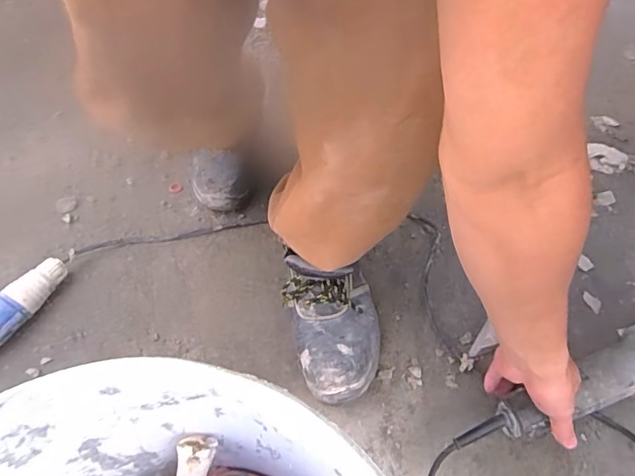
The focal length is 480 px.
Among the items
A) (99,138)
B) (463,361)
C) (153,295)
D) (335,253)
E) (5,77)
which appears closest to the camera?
(335,253)

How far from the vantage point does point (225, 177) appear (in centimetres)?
73.5

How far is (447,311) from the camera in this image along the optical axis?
63.7 centimetres

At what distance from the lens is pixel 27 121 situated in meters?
0.93

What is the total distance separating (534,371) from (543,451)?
163mm

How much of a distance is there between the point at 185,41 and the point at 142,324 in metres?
0.41

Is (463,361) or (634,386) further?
(463,361)

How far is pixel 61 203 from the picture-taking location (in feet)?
2.63

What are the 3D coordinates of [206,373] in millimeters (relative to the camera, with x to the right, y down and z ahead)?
(-58, 72, 259)

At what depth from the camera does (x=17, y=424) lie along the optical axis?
26.8 centimetres

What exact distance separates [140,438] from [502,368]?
1.102 ft

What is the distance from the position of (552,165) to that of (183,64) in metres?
0.30

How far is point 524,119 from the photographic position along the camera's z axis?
23.0cm

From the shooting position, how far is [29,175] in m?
0.85

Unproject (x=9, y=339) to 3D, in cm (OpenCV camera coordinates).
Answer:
(-40.8, 13.5, 66.0)

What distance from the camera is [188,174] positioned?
83.5 cm

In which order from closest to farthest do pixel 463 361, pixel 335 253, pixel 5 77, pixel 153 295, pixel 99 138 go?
pixel 335 253 < pixel 463 361 < pixel 153 295 < pixel 99 138 < pixel 5 77

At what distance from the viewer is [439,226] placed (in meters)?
0.71

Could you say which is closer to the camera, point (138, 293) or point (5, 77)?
point (138, 293)

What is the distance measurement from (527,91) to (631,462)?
490 mm

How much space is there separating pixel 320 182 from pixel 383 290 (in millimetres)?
307

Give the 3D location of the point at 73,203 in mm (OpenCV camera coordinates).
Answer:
(-394, -55, 799)
